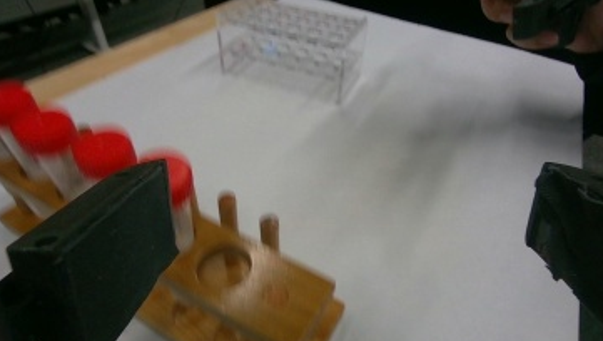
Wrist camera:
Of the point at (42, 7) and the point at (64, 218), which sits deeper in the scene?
the point at (42, 7)
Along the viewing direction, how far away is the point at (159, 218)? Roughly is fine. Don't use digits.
three inches
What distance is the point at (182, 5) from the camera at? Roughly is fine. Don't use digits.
eighty-eight inches
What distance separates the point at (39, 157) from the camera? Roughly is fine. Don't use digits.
six inches
